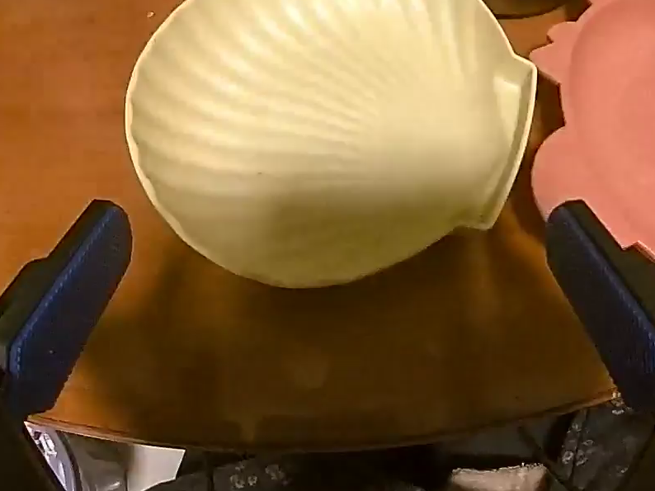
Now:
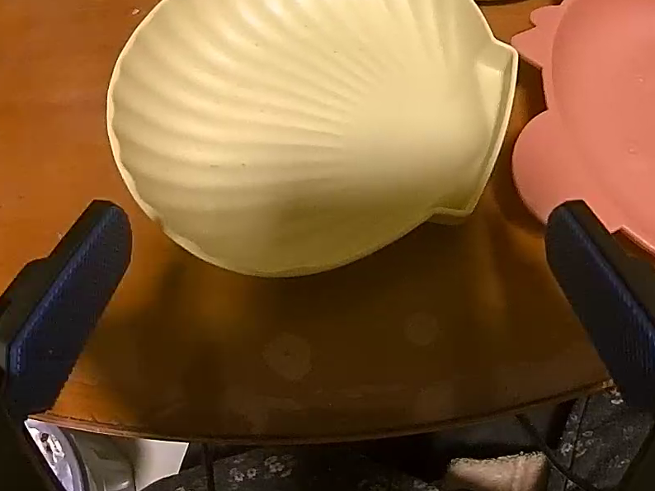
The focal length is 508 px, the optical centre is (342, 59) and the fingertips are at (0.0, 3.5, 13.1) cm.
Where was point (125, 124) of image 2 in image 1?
[144, 130]
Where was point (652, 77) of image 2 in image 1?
out of view
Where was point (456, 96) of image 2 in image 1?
[475, 109]
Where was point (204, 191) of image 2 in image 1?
[222, 199]
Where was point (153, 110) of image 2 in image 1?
[171, 116]
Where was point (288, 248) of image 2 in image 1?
[306, 258]
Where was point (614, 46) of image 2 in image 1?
[628, 63]
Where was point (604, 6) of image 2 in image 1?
[618, 23]
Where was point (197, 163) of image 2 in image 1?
[215, 171]
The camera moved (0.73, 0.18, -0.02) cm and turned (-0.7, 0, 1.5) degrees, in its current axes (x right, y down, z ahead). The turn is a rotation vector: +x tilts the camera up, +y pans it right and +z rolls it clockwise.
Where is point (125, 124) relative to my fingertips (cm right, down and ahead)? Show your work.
Match in image 1: (144, 130)
Lens distortion: too large to triangulate
Depth ≈ 16.2 cm
Right of the camera ≈ -7.4 cm
Down from the camera ≈ 2.2 cm
Offset = (right, down, depth) − fingertips = (-7.4, 2.2, 16.2) − (0.0, 3.5, 13.1) = (-7.4, -1.3, 3.1) cm
Would closing now pinch that exact spot? no
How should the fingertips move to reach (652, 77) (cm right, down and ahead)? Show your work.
Match in image 1: out of view, so can't triangulate
Depth ≈ 19.8 cm
Right of the camera ≈ 13.9 cm
Down from the camera ≈ 0.8 cm
Offset = (right, down, depth) − fingertips = (13.9, 0.8, 19.8) − (0.0, 3.5, 13.1) = (13.9, -2.7, 6.7) cm
Would closing now pinch that exact spot? no
